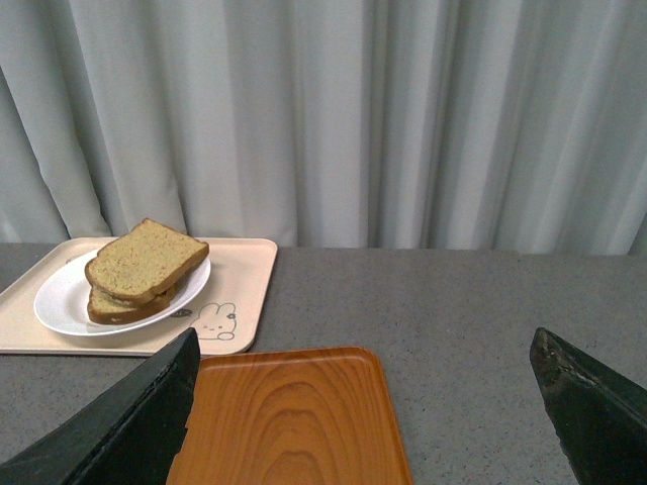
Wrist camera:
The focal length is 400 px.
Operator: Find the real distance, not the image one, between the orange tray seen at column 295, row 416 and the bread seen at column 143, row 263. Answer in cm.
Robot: About 28.3 cm.
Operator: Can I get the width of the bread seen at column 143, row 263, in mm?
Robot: About 127 mm.
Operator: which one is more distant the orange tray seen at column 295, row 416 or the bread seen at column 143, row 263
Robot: The bread.
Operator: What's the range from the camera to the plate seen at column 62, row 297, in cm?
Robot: About 57.0 cm.
